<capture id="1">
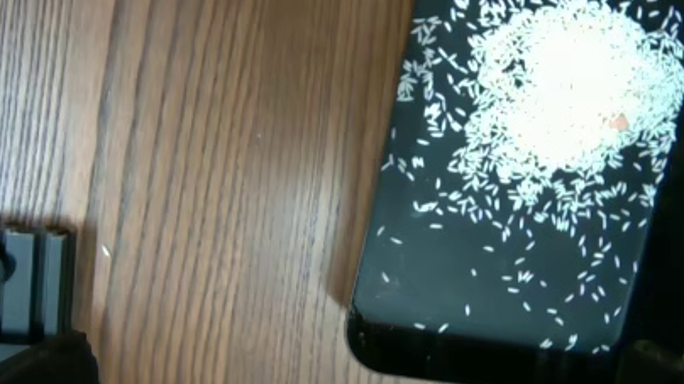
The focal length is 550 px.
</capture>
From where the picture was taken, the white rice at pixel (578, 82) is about 300 mm away.
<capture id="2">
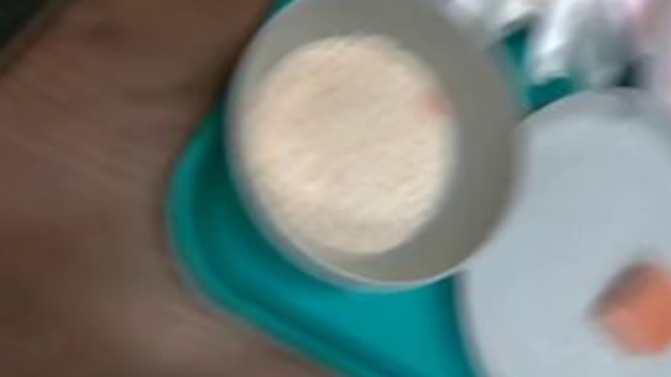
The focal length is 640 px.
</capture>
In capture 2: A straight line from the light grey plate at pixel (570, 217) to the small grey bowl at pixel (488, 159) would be 70 mm long.
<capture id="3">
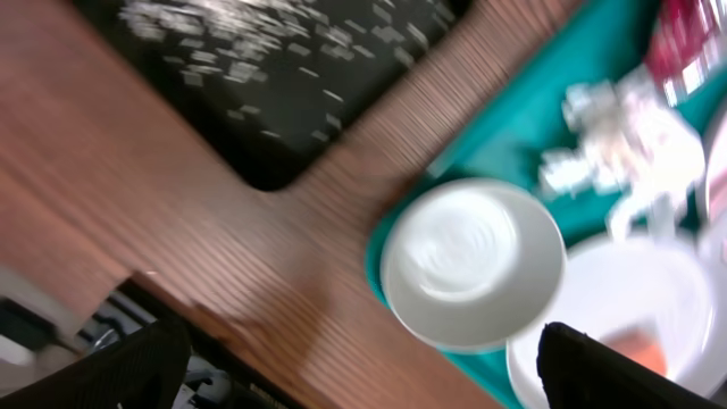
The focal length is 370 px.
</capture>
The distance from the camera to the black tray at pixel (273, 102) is 257 mm.
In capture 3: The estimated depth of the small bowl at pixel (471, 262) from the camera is 281 mm.
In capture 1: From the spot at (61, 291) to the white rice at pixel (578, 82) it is 294 mm.
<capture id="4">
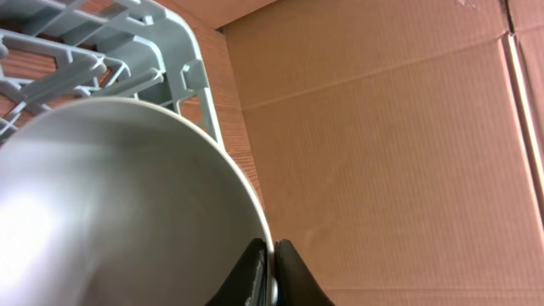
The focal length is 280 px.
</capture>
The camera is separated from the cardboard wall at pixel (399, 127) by 468 mm.
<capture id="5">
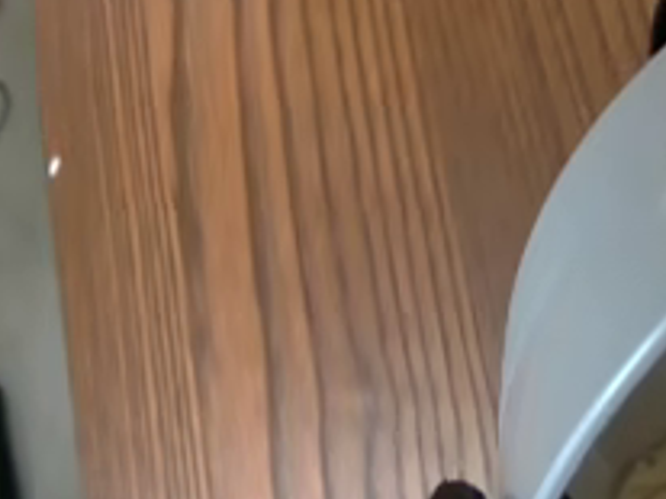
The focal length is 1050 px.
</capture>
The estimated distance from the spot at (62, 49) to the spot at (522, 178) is 183 mm.
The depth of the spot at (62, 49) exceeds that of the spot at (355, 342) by 78 mm.
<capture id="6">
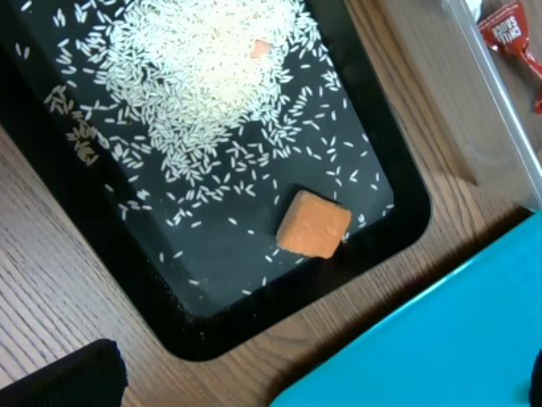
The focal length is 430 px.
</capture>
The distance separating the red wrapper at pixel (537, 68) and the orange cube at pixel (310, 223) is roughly 187 mm.
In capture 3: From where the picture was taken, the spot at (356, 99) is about 257 mm away.
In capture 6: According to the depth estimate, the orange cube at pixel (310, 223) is 272 mm from the camera.
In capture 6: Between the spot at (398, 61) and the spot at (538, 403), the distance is 242 mm.
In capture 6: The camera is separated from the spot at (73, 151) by 275 mm.
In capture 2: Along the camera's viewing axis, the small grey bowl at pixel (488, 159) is 275 mm out.
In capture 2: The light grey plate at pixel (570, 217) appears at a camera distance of 312 mm.
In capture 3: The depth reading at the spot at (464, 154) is 266 mm.
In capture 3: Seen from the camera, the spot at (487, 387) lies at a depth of 307 mm.
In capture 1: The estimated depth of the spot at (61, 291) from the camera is 280 mm.
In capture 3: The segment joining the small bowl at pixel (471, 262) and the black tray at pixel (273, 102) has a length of 187 mm.
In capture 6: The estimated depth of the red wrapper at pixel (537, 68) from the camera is 271 mm.
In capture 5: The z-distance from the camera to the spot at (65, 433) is 1491 mm.
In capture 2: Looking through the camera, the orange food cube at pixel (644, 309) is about 296 mm away.
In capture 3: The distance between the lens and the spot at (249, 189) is 276 mm.
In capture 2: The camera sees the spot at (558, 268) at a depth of 307 mm.
